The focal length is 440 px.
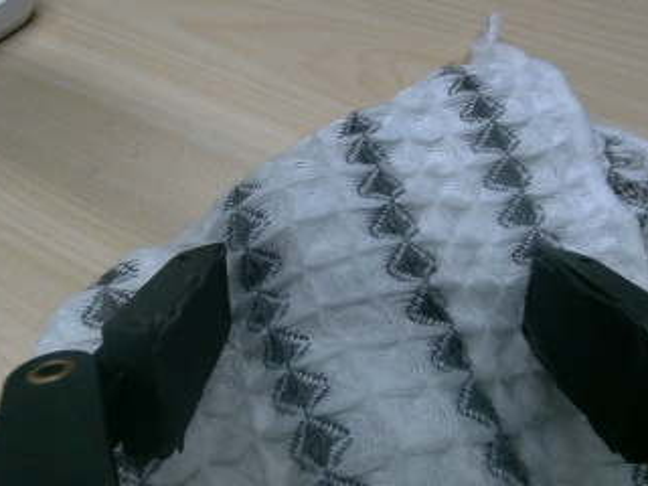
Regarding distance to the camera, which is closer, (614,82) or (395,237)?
(395,237)

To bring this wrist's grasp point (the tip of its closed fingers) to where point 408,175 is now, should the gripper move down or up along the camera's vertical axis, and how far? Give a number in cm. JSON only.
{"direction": "up", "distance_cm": 2.2}

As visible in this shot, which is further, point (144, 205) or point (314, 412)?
point (144, 205)

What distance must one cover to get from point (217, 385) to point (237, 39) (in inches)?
5.63

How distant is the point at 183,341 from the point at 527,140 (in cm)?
9.2

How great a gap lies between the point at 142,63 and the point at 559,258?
0.159 m

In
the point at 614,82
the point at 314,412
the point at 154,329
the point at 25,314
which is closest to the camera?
the point at 154,329

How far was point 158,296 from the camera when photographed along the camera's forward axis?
70 mm

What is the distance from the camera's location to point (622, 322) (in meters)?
0.063

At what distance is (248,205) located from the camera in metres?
0.098

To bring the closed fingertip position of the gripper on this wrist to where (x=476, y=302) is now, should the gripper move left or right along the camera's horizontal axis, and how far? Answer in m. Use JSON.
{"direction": "right", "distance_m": 0.019}

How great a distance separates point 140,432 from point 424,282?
5.7cm

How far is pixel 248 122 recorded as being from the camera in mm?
152

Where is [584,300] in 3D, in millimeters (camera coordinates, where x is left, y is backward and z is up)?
(-43, -71, -10)

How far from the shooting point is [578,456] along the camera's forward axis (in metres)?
0.079

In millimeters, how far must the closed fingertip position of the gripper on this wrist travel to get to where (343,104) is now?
72

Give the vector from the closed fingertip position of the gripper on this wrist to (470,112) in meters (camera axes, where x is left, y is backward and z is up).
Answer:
(-0.026, -0.003, 0.041)

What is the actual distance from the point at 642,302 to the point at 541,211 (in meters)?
0.038

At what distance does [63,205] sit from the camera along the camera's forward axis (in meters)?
0.133

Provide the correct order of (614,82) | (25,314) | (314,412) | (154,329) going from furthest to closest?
(614,82)
(25,314)
(314,412)
(154,329)

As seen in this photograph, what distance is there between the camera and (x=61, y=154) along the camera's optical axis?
5.66 inches

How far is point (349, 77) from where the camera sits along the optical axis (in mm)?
165

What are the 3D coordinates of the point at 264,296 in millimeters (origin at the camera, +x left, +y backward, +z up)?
(12, -91, -11)

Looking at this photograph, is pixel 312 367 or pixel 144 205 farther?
pixel 144 205

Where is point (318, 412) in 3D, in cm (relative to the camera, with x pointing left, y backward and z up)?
(0.1, -8.1, -3.1)

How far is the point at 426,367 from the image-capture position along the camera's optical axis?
85mm
